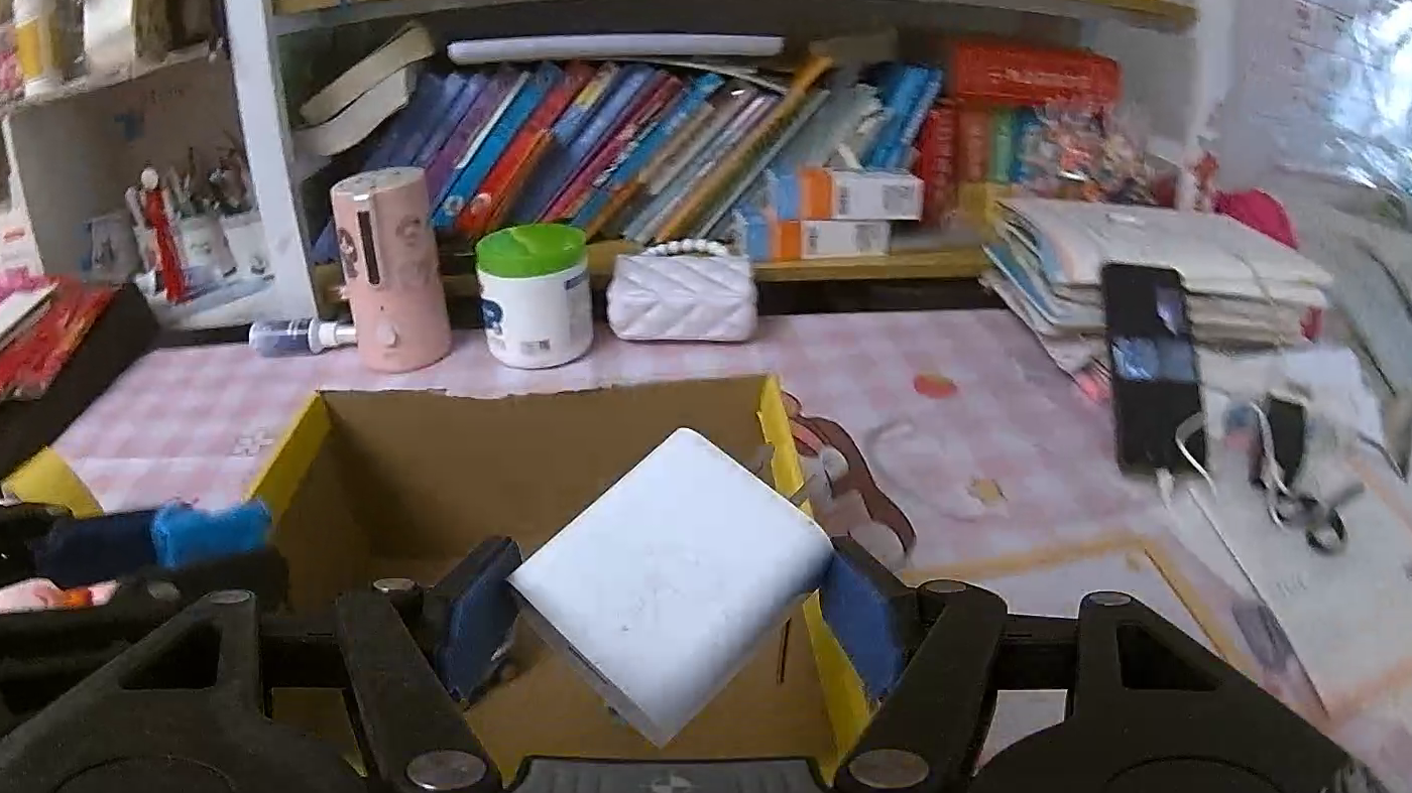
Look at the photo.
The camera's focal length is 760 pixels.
[request] As a shutter curtain closes across the frame starting from the left, which is hidden last, the black phone or the white quilted purse?
[reply] the black phone
[request] In this photo, which edge of the white charger block at (x=669, y=585) faces toward the pink cylinder at (x=391, y=278): left or right?
[reply] left
[request] At a constant speed, which of the pink cylinder at (x=391, y=278) or the white charger block at (x=669, y=585) would the camera reach later if heading straight for it?
[reply] the pink cylinder
[request] Suppose a leash fixed at the camera lets a toy go as far as the green-lidded white jar at most. Could the toy get to the white charger block at (x=669, y=585)?
[reply] yes
[request] Which side of the white charger block at (x=669, y=585), right or left in the image, would need padding to protect it from a sideways knock against the black phone?
[reply] right
